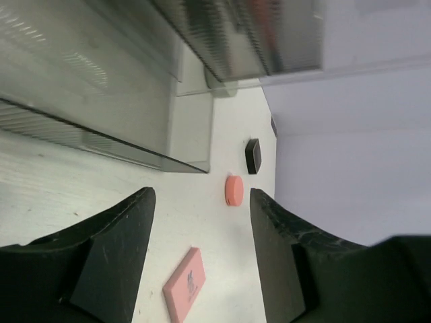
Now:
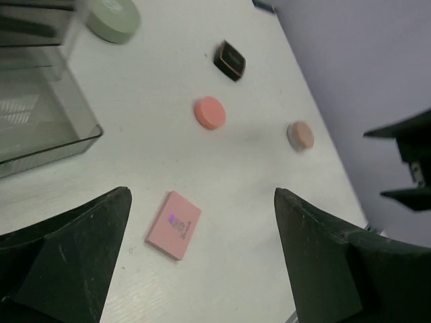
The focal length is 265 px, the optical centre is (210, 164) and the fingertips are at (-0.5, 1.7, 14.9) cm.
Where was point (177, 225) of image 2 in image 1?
[190, 285]
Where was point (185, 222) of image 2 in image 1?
[195, 285]
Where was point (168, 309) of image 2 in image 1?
out of view
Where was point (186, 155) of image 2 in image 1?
[210, 218]
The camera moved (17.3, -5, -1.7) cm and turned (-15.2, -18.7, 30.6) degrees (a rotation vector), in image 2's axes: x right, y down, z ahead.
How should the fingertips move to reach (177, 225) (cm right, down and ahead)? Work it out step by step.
Same point in image 1: (190, 285)
Lens distortion: small
Corrected for the turn = (190, 285) rotated by (15.2, 18.7, -30.6) degrees = (319, 186)
Parallax in x = 319 - 177 = 142 px
Pixels from centre = 319 - 210 = 109 px
Depth = (focal length · move right - pixels from centre · move ahead) / parallax = (265 · 17.3 - 109 · (-1.7)) / 142 = (4584.5 - (-185.3)) / 142 = 4769.8 / 142 = 33.6 cm
Right of the camera = (x - centre x) · depth / focal length = (177 - 210) · 33.6 / 265 = -4.2 cm
Down from the camera = (y - centre y) · depth / focal length = (225 - 164) · 33.6 / 265 = 7.7 cm
Offset = (right, down, depth) - fingertips = (-4.2, 7.7, 33.6) - (-0.5, 1.7, 14.9) = (-3.7, 6.0, 18.7) cm
Between the fingers? no
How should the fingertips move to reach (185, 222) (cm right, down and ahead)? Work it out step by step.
Same point in image 1: (195, 285)
Lens distortion: small
Corrected for the turn = (195, 285) rotated by (15.2, 18.7, -30.6) degrees = (323, 184)
Parallax in x = 323 - 185 = 138 px
Pixels from centre = 323 - 210 = 113 px
Depth = (focal length · move right - pixels from centre · move ahead) / parallax = (265 · 17.3 - 113 · (-1.7)) / 138 = (4584.5 - (-192.1)) / 138 = 4776.6 / 138 = 34.6 cm
Right of the camera = (x - centre x) · depth / focal length = (185 - 210) · 34.6 / 265 = -3.3 cm
Down from the camera = (y - centre y) · depth / focal length = (222 - 164) · 34.6 / 265 = 7.6 cm
Offset = (right, down, depth) - fingertips = (-3.3, 7.6, 34.6) - (-0.5, 1.7, 14.9) = (-2.8, 5.9, 19.7) cm
Between the fingers? no
